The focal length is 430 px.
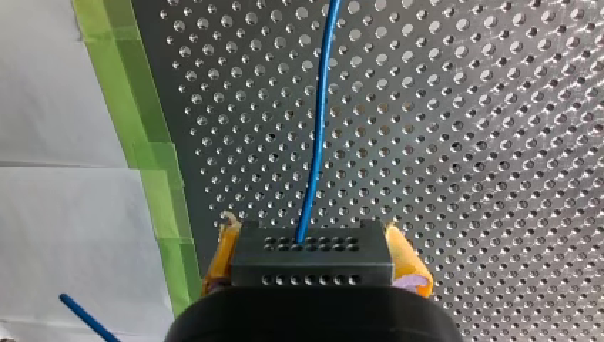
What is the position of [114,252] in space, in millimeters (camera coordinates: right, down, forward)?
(-210, 77, 477)

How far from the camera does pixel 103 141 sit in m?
0.41

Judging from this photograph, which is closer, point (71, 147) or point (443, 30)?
point (443, 30)

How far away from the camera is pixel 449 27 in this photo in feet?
1.07

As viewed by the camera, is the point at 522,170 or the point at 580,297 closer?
the point at 522,170

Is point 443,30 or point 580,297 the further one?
point 580,297

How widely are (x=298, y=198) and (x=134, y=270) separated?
21.6cm

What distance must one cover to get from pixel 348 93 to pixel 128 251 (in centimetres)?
29.7

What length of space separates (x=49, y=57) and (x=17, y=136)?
9.6 cm

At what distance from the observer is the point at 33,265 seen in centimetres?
51.2

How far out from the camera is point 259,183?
408 mm

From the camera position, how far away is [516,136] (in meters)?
0.36

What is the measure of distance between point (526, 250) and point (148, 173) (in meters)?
0.37

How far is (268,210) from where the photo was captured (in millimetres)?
421

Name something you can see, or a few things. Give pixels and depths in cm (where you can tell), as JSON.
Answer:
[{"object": "short blue strand", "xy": [87, 318]}, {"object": "pale sheet", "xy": [63, 200], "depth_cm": 44.9}, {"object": "connector", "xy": [311, 265]}, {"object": "blue cable", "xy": [321, 120]}, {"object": "perforated table", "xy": [462, 143], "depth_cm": 36.7}]

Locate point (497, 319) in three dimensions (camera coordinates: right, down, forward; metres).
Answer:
(0.205, 0.145, 0.456)

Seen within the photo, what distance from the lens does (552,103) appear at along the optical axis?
0.34 metres

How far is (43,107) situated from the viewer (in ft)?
1.30
